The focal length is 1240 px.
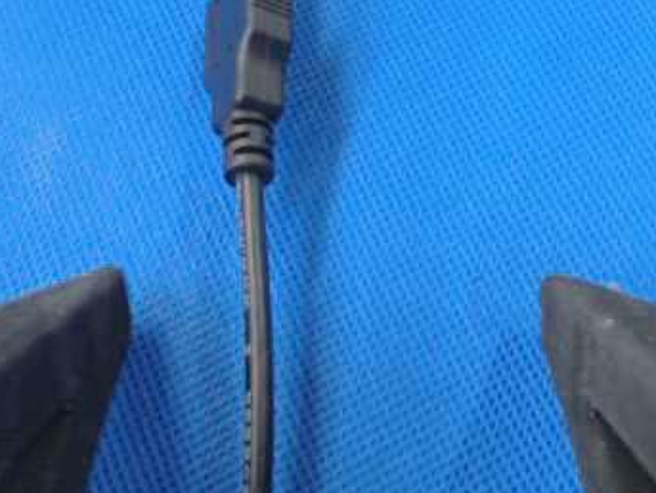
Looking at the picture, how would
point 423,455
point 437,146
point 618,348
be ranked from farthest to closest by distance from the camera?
point 437,146, point 423,455, point 618,348

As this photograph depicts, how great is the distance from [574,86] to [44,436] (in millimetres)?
94

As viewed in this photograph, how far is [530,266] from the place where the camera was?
0.168 meters

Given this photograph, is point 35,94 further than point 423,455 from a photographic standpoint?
Yes

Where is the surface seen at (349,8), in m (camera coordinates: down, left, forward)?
(-0.036, -0.003, 0.188)

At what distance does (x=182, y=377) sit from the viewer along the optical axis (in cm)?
15.9

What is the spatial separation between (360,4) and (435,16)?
0.011 meters

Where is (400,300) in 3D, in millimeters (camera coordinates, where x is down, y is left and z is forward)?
(7, -10, 165)

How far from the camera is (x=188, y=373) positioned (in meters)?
0.159

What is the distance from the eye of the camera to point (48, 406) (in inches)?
4.91

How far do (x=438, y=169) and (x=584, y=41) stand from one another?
0.032 m

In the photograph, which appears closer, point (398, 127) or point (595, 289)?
point (595, 289)

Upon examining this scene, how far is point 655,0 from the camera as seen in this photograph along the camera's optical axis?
19.0 centimetres

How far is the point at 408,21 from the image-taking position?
187 millimetres

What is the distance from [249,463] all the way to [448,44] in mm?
74

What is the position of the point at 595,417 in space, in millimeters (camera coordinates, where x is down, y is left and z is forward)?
(19, -29, 136)

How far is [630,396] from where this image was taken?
0.399 feet

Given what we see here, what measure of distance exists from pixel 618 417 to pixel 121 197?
3.07 inches

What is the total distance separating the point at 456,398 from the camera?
0.520 feet

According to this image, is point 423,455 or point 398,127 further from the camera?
point 398,127

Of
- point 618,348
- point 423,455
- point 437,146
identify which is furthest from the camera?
point 437,146

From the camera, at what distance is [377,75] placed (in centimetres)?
18.2

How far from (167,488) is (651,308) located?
0.062 m
